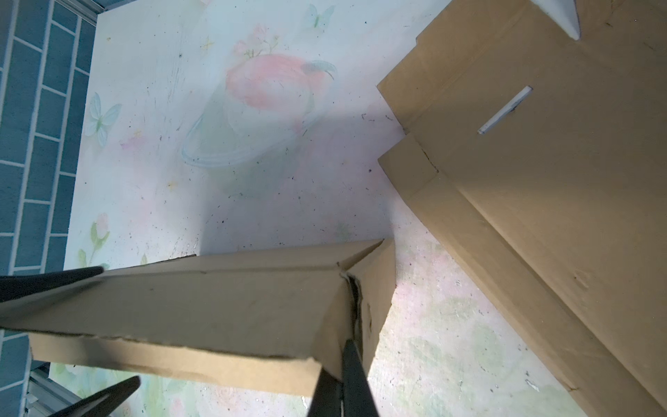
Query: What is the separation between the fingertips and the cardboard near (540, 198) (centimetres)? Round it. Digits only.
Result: 23
